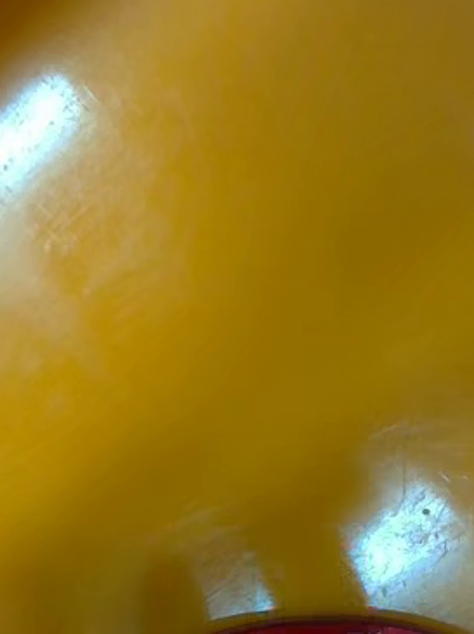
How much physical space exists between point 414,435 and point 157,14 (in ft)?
0.20

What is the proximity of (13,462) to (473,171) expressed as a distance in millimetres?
69

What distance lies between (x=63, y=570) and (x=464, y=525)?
59mm

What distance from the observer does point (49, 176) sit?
0.262ft

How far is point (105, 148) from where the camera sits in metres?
0.08

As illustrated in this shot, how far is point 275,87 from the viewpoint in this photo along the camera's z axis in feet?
0.26

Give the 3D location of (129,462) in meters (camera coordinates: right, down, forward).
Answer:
(-0.015, 0.020, 0.090)

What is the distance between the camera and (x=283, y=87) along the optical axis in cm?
8.0

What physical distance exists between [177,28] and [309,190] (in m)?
0.02

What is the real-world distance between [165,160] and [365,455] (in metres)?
0.05

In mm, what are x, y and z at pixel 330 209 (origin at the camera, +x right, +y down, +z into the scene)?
(11, -13, 84)

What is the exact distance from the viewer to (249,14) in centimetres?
7.7

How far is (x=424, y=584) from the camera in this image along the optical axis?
3.96 inches

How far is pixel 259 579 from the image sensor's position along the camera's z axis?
98 mm

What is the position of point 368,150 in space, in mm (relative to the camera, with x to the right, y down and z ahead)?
(15, -19, 82)

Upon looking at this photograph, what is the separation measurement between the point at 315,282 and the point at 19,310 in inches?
1.44

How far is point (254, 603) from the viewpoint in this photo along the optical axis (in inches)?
3.89

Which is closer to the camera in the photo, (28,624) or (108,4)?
(108,4)

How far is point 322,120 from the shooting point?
8.1 centimetres
